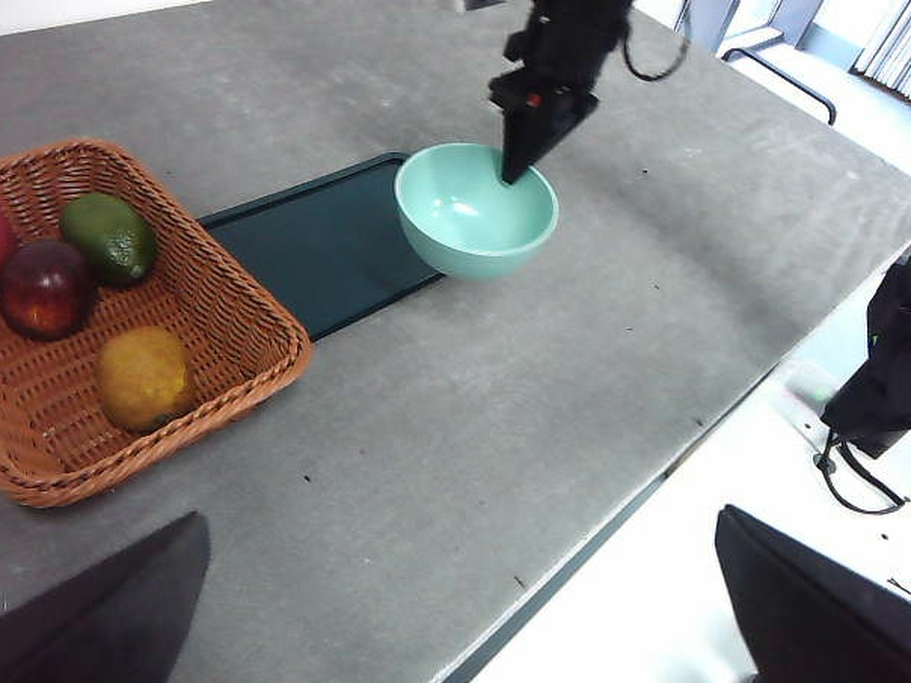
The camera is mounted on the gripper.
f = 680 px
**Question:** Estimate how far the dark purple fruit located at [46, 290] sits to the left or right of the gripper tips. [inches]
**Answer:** Left by 10.8 in

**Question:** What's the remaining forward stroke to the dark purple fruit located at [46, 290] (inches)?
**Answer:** About 13.1 in

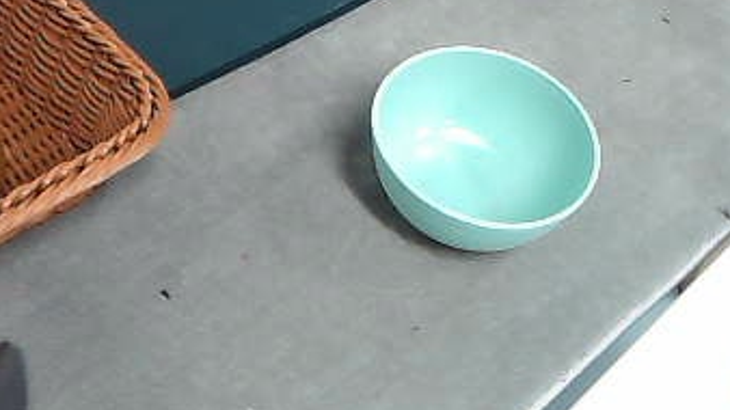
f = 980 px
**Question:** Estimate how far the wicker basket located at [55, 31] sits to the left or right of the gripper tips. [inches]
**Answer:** Left by 6.7 in

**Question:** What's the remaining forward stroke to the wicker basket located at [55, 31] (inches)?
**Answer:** About 14.6 in

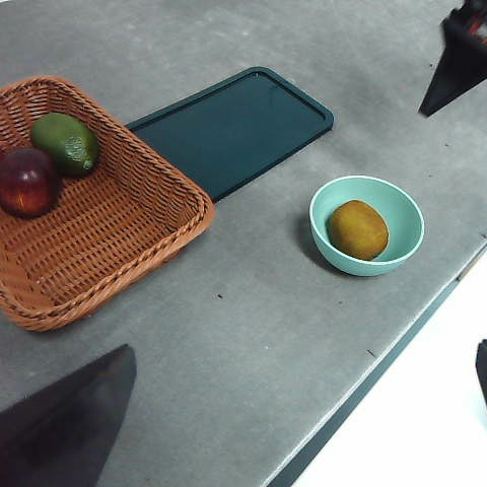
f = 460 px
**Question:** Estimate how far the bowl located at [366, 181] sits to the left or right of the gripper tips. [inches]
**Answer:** Right by 2.5 in

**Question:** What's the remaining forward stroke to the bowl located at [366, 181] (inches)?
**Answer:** About 15.8 in

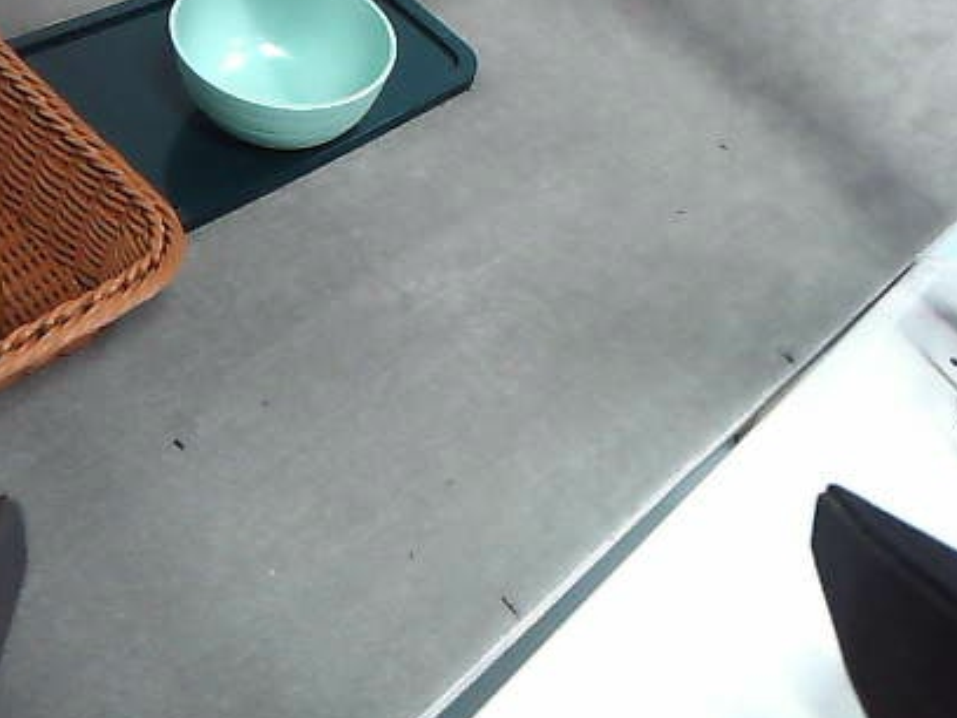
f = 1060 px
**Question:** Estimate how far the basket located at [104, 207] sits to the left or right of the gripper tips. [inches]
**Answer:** Left by 5.7 in

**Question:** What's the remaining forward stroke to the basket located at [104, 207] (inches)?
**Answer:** About 13.8 in

